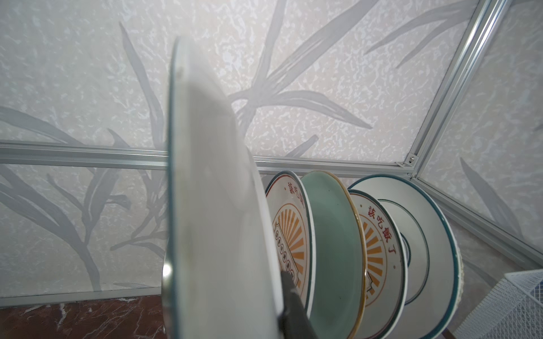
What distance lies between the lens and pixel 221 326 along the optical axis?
0.060 metres

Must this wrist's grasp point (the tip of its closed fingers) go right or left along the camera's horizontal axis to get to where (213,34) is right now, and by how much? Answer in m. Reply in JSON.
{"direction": "left", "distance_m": 0.091}

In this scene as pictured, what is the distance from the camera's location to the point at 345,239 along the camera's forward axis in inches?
7.41

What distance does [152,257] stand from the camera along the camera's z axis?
1.709 feet

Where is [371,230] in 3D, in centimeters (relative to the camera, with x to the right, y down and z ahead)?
(13.8, 7.2, 24.8)

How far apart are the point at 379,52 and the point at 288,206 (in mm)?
357

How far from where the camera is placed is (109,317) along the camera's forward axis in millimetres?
469

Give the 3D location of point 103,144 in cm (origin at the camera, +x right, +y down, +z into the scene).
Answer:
(-32.1, -4.8, 37.9)

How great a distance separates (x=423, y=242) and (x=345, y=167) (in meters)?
0.244

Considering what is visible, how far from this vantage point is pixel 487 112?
0.371 meters

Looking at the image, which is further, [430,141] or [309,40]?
[430,141]

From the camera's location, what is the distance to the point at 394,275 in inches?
7.88

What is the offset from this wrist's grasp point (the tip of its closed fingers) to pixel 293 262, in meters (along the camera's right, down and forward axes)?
(0.032, 0.048, 0.124)

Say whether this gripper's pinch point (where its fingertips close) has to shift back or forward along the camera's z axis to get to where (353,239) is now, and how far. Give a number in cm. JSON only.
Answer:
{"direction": "forward", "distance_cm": 8.2}

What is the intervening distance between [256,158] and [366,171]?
0.889 ft

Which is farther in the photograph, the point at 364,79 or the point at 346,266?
the point at 364,79

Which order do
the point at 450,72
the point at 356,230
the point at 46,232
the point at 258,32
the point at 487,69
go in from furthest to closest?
1. the point at 46,232
2. the point at 450,72
3. the point at 487,69
4. the point at 258,32
5. the point at 356,230

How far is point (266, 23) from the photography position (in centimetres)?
33.4

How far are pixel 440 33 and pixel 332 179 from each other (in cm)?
41.9

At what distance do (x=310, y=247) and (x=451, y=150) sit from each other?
48.0 cm

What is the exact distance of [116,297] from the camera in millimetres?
513

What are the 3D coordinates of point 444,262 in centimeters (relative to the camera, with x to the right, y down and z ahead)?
(18.1, 8.6, 19.2)

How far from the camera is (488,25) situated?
0.361 meters

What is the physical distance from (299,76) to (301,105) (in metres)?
0.053

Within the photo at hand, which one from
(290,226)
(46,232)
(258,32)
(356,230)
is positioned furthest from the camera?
(46,232)

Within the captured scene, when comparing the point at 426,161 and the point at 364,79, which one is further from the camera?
the point at 426,161

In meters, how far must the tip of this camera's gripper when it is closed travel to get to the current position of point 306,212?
0.089
